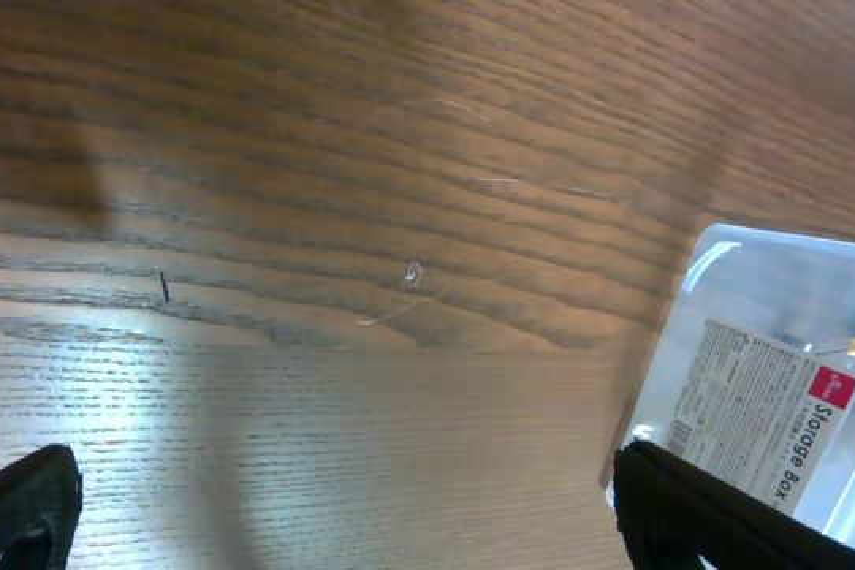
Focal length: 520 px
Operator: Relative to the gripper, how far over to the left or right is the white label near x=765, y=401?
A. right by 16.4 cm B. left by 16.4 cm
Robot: A. right by 16.4 cm
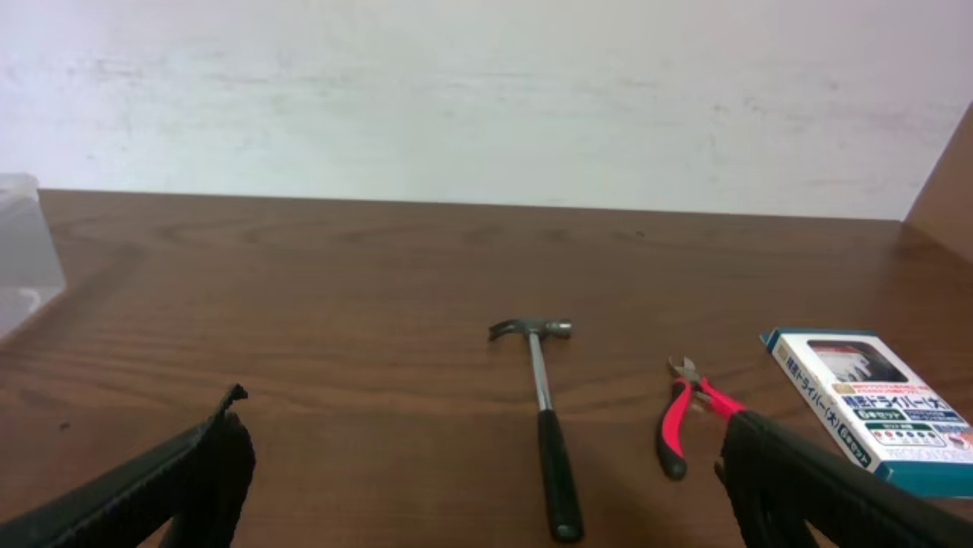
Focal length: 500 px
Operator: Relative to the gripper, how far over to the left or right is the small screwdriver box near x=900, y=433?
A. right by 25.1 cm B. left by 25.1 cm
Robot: A. right by 25.1 cm
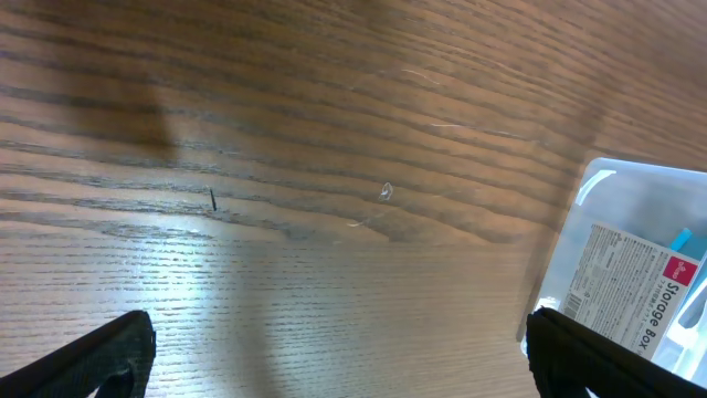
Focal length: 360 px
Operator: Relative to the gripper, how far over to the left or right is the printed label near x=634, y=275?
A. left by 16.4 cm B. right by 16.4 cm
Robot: B. right by 16.4 cm
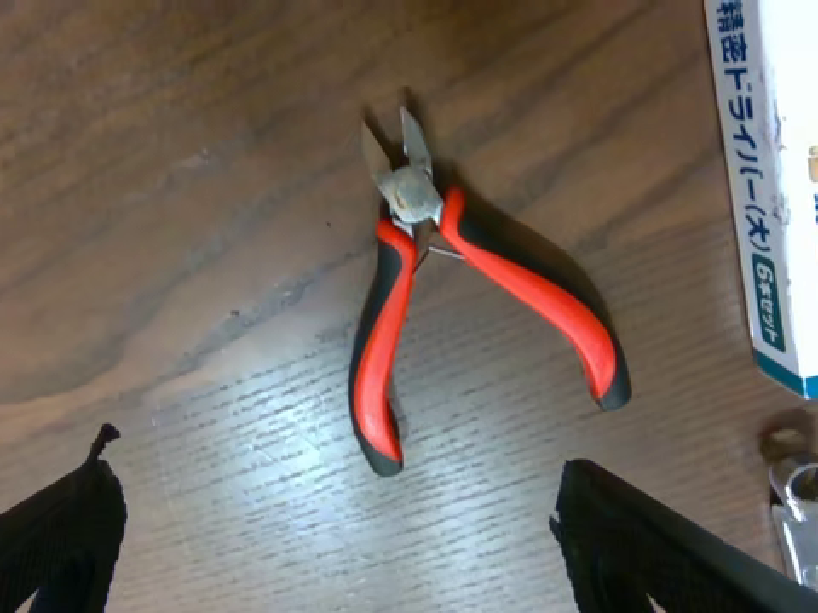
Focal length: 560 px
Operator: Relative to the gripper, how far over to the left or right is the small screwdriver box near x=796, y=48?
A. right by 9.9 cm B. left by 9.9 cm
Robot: A. right by 9.9 cm
